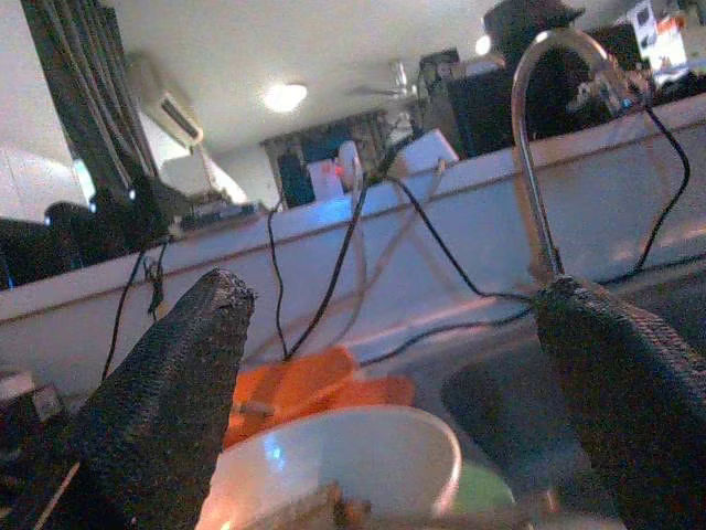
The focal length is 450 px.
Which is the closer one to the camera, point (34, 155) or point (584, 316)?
point (584, 316)

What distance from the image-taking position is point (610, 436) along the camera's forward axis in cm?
7.5

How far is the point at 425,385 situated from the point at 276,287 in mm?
232

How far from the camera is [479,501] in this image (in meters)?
0.250

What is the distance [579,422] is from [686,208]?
29.03 inches

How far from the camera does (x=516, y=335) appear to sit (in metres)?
0.565

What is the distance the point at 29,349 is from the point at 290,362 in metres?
0.360

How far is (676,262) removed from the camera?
647 millimetres

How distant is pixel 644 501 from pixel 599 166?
67.0cm

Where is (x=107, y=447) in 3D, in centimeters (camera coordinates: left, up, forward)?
(3.1, -2.3, 5.6)

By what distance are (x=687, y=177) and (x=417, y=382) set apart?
17.38 inches

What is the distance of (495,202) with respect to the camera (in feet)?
2.036

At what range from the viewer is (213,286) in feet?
0.295

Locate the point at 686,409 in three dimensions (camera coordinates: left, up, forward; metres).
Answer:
(-0.045, -0.019, 0.060)

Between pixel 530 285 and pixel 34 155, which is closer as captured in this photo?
pixel 530 285

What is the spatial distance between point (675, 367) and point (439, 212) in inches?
22.15

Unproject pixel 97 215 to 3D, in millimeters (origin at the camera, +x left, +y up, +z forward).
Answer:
(364, 70, 632)

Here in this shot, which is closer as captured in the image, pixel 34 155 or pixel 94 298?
pixel 94 298

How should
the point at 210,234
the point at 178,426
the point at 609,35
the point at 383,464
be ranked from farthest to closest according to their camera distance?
the point at 609,35, the point at 210,234, the point at 383,464, the point at 178,426

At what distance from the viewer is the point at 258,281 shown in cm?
59.2

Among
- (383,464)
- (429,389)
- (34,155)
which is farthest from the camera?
(34,155)

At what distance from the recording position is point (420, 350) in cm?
59.6

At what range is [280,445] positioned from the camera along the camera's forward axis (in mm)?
291
